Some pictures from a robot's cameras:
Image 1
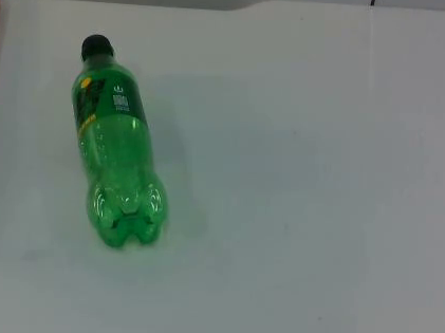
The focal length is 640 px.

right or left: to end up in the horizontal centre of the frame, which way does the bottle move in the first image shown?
right
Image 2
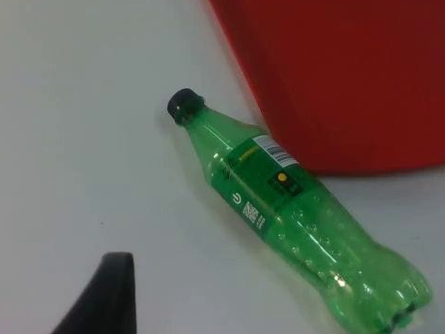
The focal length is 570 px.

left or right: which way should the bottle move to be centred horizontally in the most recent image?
left
